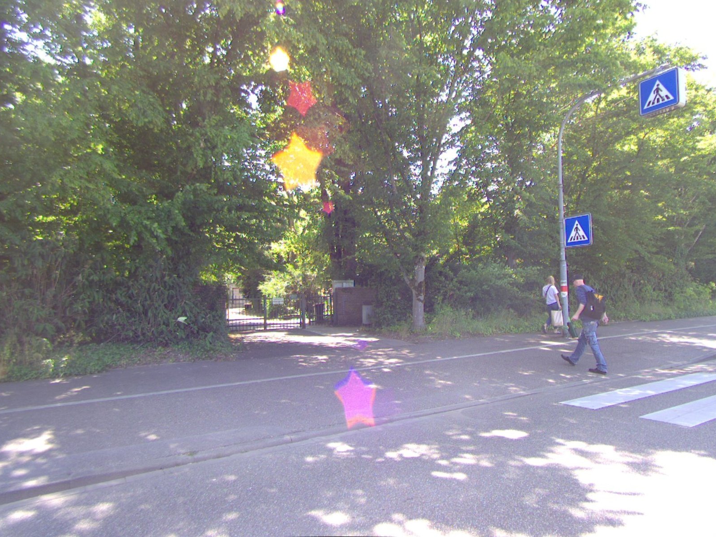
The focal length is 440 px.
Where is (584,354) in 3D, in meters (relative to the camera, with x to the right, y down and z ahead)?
(4.31, 1.57, 8.52)

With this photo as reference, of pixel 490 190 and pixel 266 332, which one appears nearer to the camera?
pixel 266 332

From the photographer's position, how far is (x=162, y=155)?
8996 mm

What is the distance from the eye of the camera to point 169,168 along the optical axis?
10.8 metres

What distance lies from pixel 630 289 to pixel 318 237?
14.0 metres

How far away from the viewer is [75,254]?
29.5 ft

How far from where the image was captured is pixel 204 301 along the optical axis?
11.8 m

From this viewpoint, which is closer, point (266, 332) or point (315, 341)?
point (315, 341)

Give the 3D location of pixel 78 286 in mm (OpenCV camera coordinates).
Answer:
(-5714, 346, 8804)

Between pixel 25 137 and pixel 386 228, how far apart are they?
8.98m

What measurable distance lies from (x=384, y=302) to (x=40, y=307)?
9.05m

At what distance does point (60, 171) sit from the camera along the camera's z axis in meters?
8.13

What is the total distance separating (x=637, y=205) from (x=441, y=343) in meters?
13.1

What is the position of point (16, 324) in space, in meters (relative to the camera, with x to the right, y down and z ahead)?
(-6.56, 1.03, 8.25)

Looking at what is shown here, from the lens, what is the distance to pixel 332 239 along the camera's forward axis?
887 inches

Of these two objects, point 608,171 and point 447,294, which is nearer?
point 447,294

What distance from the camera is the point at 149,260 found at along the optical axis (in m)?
9.02

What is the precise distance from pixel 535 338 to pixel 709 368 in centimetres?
351

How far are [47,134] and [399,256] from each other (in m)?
9.05

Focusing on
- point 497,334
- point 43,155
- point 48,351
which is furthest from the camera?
point 497,334

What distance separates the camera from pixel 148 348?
8.53 metres

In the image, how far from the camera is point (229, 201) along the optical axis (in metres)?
9.22

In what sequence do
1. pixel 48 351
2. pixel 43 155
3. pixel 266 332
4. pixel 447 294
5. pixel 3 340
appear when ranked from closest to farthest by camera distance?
pixel 3 340
pixel 48 351
pixel 43 155
pixel 266 332
pixel 447 294
